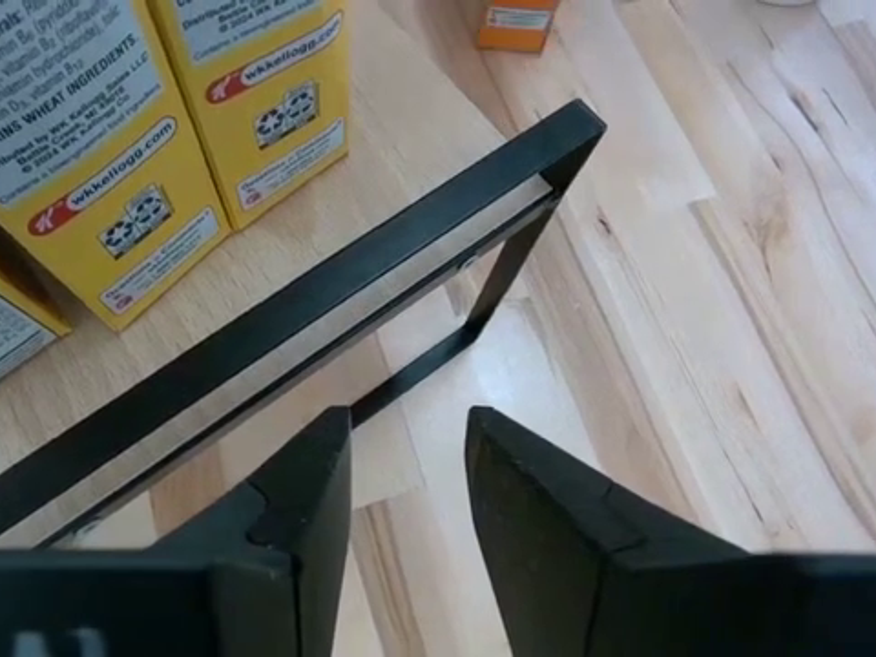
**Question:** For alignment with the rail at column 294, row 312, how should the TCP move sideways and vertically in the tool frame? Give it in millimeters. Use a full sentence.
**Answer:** Relative to where the gripper currently aims, the rail at column 294, row 312 lies 24 mm left and 14 mm up.

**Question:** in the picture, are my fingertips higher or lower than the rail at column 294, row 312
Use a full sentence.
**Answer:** In the picture, the fingertips appear lower than the rail at column 294, row 312.

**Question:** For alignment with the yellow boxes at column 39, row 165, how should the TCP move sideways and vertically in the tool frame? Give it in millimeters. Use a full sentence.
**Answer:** Relative to where the gripper currently aims, the yellow boxes at column 39, row 165 lie 65 mm left and 47 mm up.

